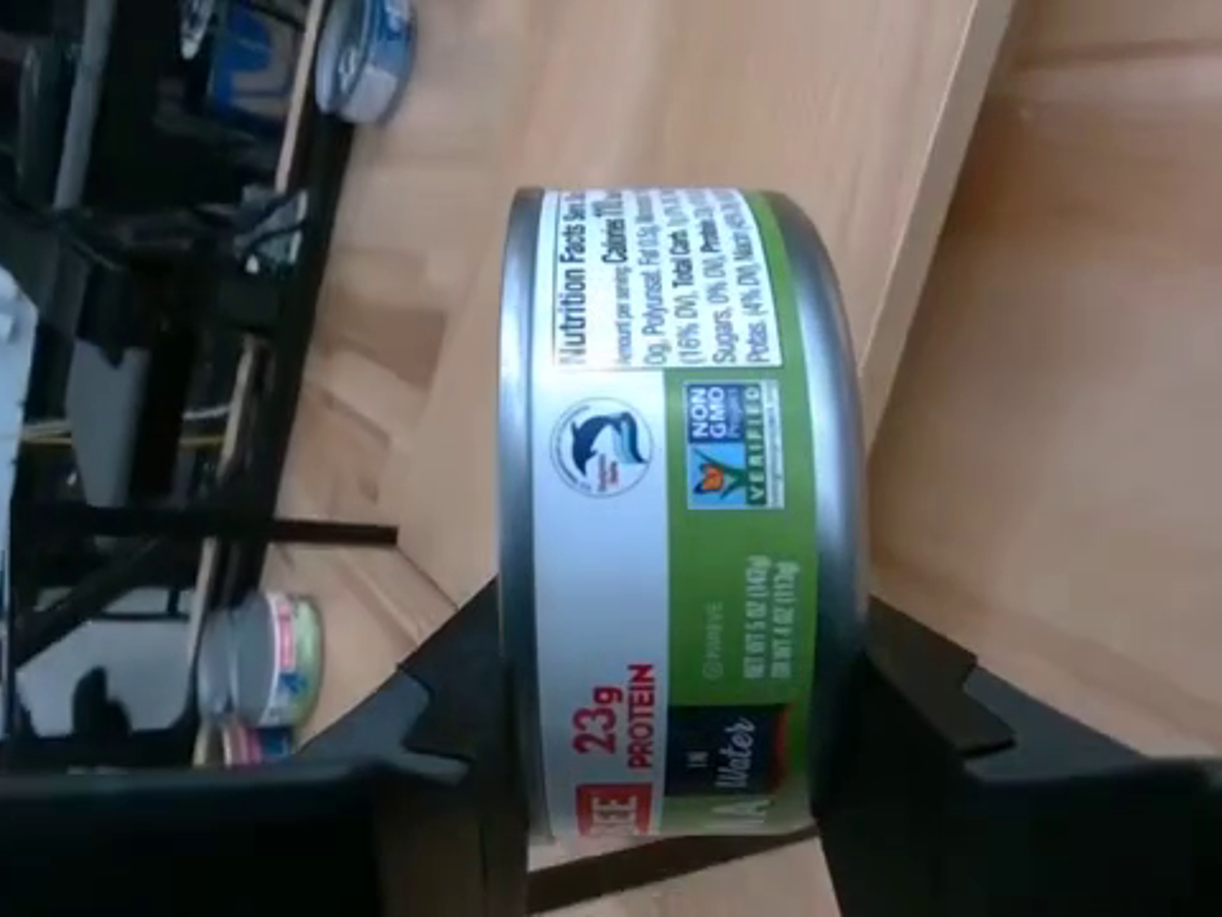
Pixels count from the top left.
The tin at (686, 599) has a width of 3.4 centimetres.
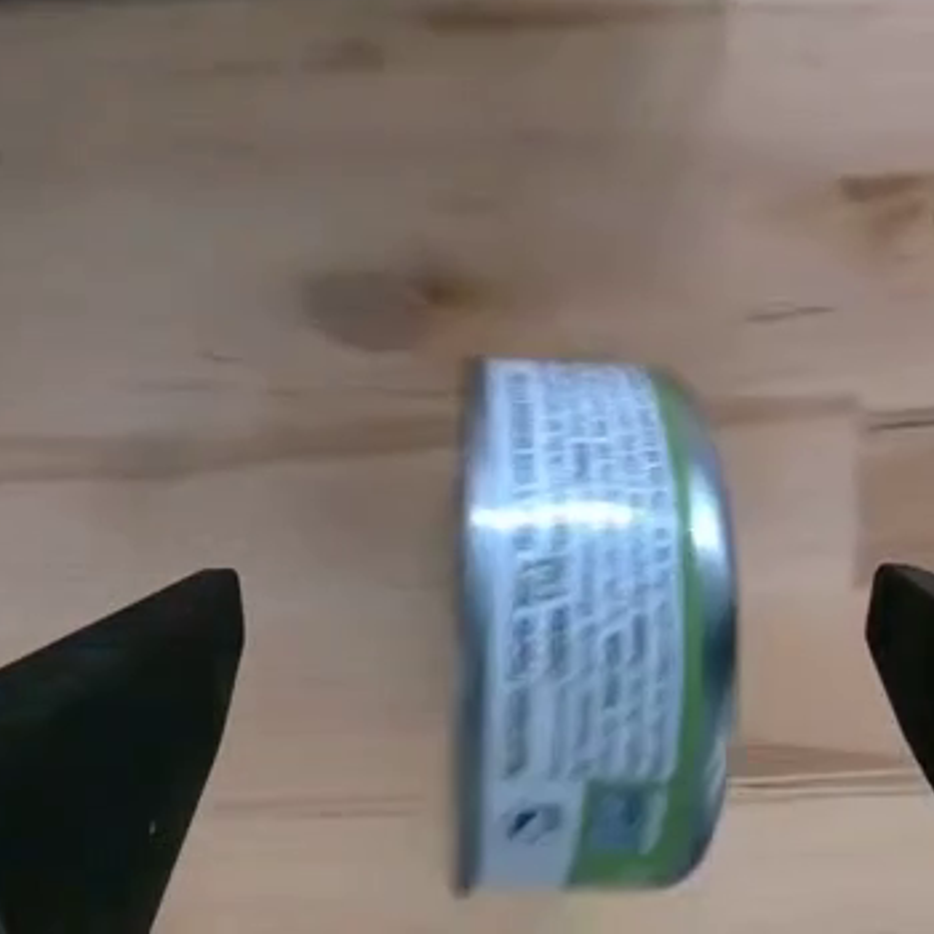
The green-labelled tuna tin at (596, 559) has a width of 3.6 centimetres.
